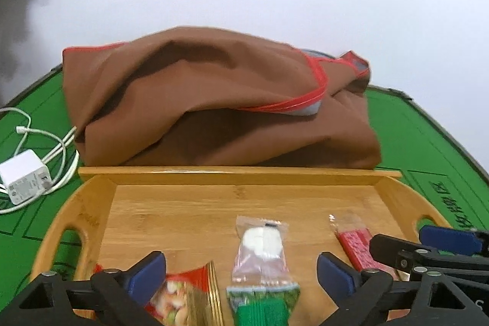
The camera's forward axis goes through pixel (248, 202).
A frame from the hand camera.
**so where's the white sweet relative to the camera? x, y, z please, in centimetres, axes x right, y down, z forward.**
(1.5, 4.3, 22.0)

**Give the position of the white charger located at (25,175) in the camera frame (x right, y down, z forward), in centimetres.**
(-23.2, -1.1, 23.8)

